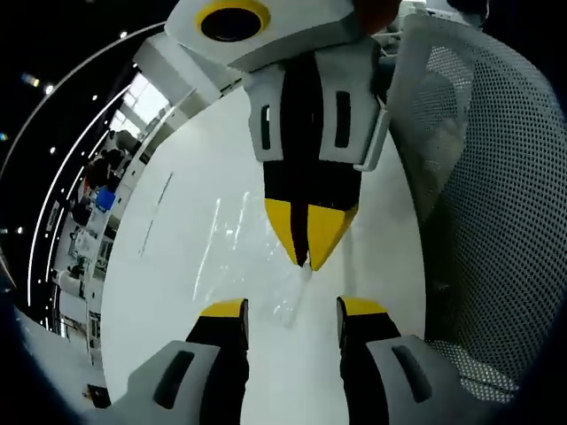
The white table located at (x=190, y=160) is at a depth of 48.1 centimeters.
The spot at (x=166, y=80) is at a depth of 267.5 centimeters.
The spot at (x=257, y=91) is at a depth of 9.5 centimeters.
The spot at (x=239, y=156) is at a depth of 34.8 centimeters.
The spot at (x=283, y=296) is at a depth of 18.2 centimeters.
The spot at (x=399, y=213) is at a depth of 16.5 centimeters.
